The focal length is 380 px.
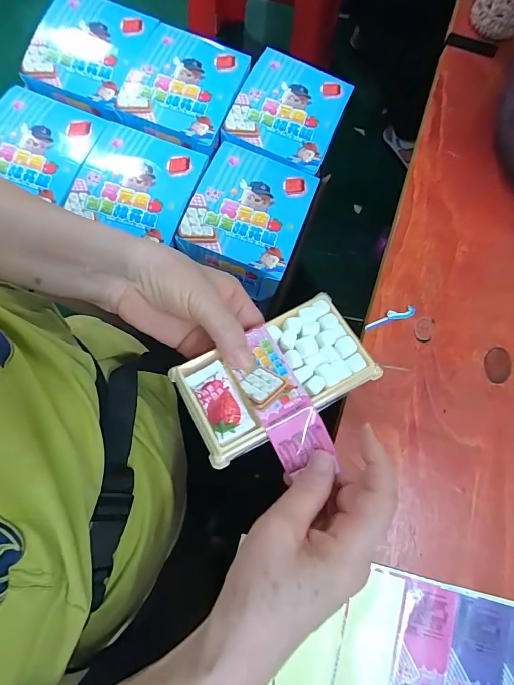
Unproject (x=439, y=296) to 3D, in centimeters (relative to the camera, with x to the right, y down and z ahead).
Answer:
(16.2, -4.1, 33.4)

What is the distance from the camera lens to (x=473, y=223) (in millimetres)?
349

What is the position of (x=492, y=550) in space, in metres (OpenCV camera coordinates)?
(0.183, 0.162, 0.293)

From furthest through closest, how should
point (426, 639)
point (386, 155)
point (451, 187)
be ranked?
point (386, 155)
point (451, 187)
point (426, 639)

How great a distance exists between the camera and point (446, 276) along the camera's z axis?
340 millimetres

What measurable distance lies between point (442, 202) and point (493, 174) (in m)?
0.06

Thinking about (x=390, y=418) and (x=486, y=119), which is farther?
(x=486, y=119)

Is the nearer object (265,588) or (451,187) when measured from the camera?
(265,588)

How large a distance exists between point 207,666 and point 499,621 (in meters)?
0.23

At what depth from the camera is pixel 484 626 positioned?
280 millimetres

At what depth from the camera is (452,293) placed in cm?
33.6

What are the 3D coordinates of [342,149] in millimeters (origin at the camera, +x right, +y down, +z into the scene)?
(260, -588, 1149)

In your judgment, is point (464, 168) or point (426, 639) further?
point (464, 168)

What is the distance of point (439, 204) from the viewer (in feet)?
1.17

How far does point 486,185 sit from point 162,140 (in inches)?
15.85

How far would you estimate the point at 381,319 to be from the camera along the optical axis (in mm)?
327

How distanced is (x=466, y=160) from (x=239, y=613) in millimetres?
414

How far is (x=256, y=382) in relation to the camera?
0.26 m

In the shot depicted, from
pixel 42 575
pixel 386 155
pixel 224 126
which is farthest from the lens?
pixel 386 155

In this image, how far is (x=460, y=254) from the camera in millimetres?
344

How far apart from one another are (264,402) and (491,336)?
0.22 metres

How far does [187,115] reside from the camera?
51.5 cm
